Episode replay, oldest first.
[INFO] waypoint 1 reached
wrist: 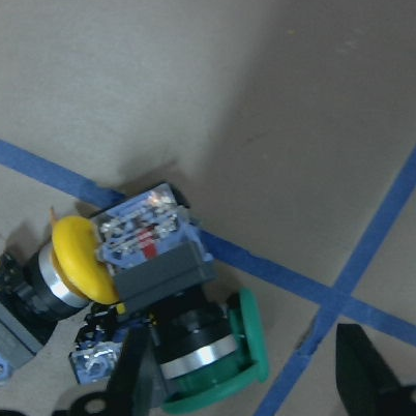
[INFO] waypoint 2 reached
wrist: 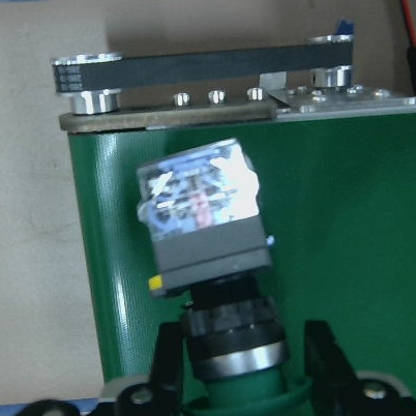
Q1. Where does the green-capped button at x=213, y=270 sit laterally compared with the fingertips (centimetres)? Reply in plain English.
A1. About 1.0 centimeters to the left, I think.

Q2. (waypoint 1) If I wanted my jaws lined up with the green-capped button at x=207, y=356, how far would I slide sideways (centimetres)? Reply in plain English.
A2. Just about 1.1 centimeters to the left.

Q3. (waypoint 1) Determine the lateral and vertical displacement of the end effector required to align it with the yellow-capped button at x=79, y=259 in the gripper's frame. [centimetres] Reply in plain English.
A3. 5.9 centimeters to the left and 2.6 centimeters up, then it's aligned.

